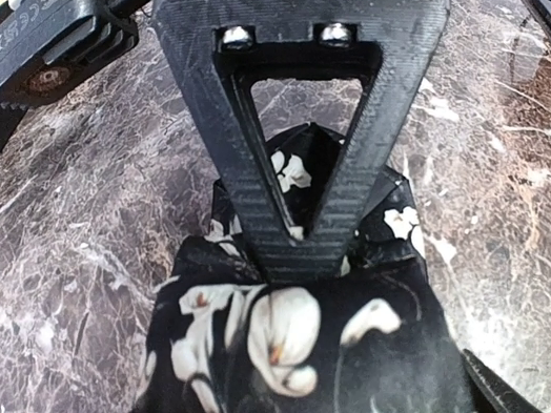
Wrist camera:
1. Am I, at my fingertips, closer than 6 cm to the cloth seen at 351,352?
Yes
